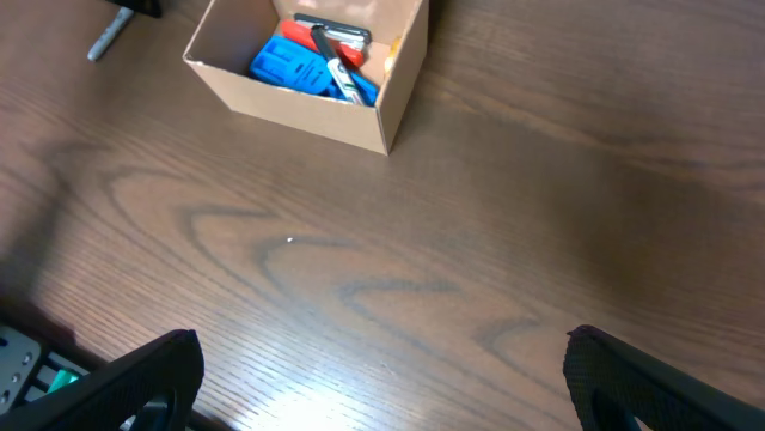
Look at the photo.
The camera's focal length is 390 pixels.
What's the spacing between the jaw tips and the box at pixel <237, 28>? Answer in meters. The box at pixel <237, 28> is 0.41 m away.
